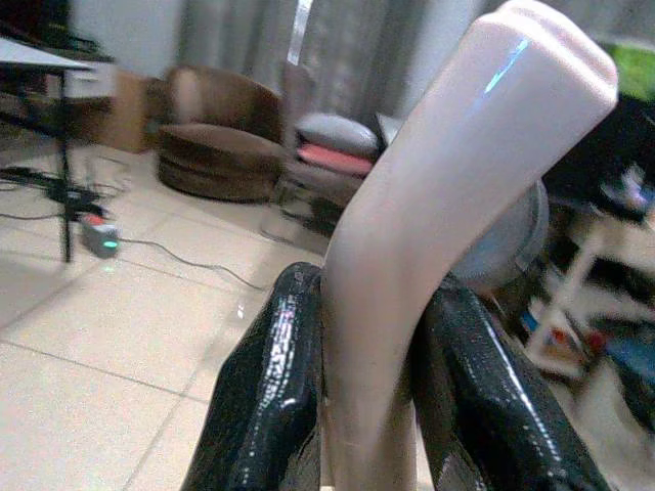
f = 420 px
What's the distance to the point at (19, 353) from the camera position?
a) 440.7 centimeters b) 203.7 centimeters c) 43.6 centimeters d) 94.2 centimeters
d

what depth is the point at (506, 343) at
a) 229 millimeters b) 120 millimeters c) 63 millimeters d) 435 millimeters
c

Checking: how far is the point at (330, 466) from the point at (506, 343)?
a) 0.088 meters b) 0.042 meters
b

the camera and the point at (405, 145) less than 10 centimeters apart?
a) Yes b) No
a

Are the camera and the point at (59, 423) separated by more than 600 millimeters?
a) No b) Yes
b

